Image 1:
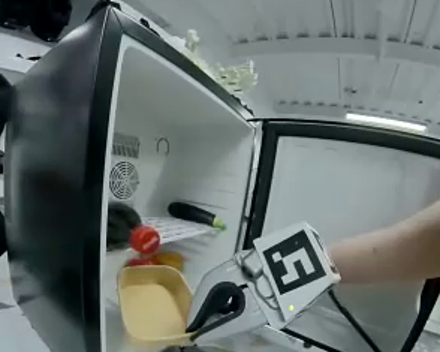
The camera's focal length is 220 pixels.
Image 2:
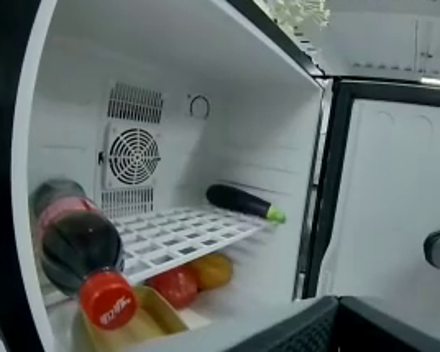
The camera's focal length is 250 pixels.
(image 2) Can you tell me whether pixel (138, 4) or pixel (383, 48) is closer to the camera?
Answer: Pixel (138, 4) is closest.
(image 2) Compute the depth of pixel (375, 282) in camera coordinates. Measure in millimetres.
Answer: I'd estimate 313 mm.
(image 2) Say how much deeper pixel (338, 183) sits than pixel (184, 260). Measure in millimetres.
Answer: Something like 78 mm.
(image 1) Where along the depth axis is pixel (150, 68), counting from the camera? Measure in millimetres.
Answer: Estimated at 268 mm.
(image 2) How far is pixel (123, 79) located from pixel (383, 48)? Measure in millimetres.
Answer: Looks like 3810 mm.
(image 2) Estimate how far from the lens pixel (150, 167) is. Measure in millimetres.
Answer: 421 mm from the camera.
